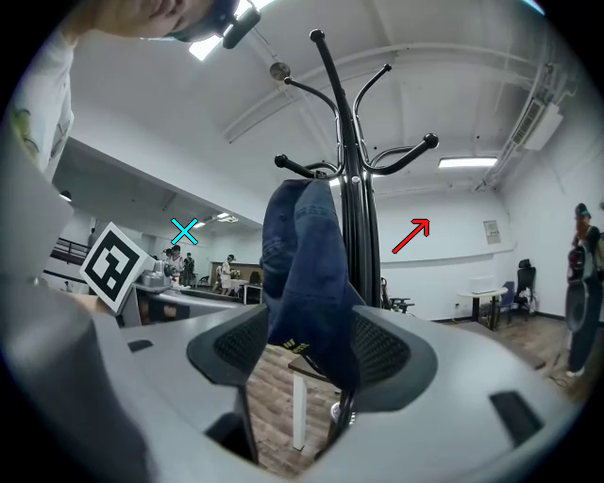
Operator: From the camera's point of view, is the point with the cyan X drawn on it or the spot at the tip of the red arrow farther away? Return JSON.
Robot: {"estimate": "point with the cyan X drawn on it"}
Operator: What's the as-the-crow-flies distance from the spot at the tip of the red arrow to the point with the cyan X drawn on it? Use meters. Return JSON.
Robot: {"estimate_m": 7.21}
